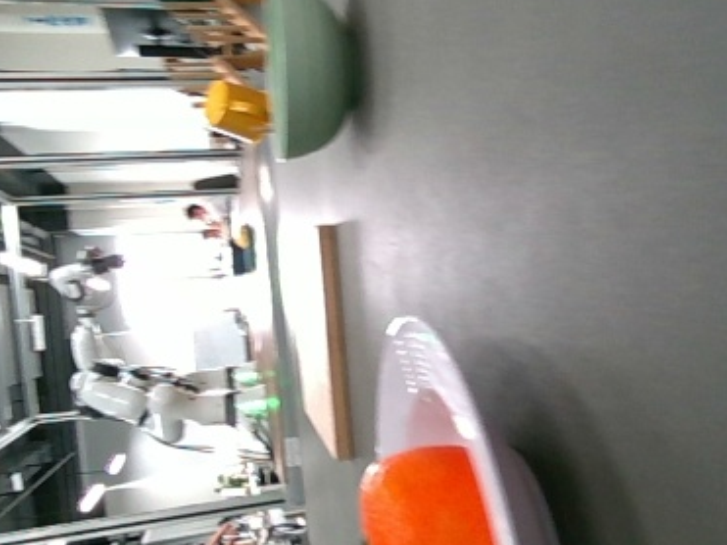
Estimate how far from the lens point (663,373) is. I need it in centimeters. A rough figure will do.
19 cm.

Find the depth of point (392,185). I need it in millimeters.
479 mm.

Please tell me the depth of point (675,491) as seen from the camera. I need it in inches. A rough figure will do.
7 in.

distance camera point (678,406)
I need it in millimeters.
180 mm.

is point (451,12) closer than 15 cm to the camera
No.

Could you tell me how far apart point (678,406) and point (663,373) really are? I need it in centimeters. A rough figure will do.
1 cm.

